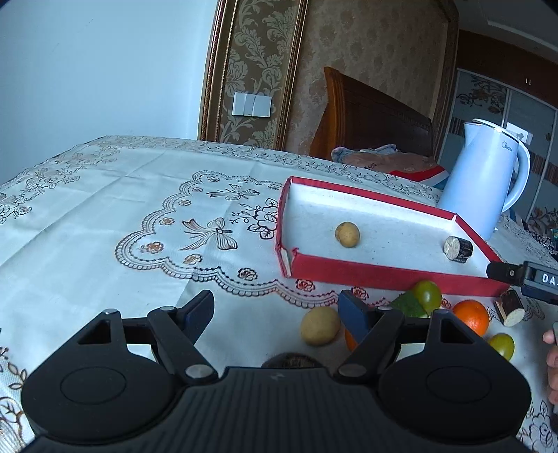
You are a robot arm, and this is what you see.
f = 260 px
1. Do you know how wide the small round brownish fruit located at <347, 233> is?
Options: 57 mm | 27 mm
27 mm
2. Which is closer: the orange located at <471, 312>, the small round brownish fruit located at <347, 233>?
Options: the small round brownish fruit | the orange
the orange
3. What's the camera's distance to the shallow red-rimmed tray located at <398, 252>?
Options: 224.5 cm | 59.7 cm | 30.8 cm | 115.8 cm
30.8 cm
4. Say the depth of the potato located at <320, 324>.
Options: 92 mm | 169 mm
169 mm
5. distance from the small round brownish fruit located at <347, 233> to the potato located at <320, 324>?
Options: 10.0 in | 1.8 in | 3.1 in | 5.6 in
5.6 in
